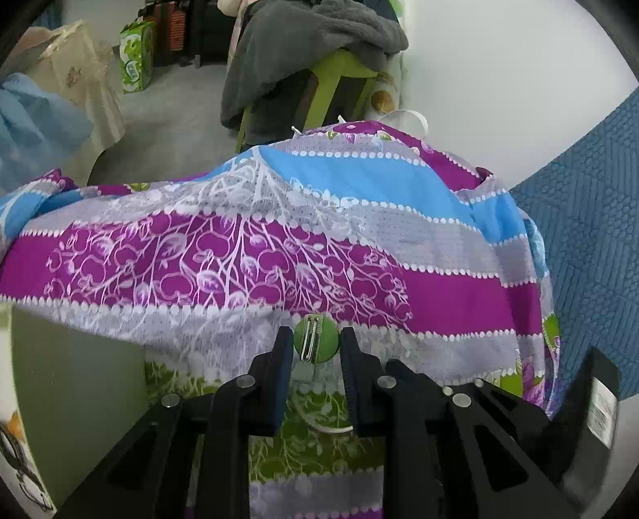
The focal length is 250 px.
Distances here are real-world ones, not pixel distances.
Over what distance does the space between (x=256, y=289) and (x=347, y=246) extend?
0.246 feet

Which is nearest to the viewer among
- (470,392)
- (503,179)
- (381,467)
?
(470,392)

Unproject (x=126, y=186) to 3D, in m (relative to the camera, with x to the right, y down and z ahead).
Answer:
(-0.278, -0.110, 0.271)

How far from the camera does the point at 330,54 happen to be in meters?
0.364

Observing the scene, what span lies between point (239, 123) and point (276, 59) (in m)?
0.351

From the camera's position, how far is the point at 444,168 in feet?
0.942

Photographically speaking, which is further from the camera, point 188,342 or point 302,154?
point 302,154

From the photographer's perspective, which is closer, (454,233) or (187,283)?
(187,283)

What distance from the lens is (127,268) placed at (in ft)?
0.406

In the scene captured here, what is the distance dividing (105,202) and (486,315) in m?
0.380

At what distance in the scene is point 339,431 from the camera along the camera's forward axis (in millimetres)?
140

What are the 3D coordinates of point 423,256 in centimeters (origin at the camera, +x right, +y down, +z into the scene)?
(9.9, -0.4, 22.4)

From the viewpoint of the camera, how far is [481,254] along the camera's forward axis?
0.247 meters

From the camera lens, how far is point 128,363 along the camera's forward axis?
0.305ft

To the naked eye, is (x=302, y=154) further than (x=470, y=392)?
Yes

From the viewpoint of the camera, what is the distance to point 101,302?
0.115 meters

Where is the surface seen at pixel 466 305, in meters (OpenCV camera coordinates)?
(0.152, 0.046, 0.223)

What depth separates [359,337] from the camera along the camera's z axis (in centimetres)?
17.2

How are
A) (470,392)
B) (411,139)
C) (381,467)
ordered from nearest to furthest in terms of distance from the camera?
(470,392)
(381,467)
(411,139)

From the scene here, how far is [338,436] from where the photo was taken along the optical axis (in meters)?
0.139

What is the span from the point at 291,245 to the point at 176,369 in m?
0.112

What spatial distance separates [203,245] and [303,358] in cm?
9.9

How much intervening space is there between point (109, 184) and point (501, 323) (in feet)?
3.283
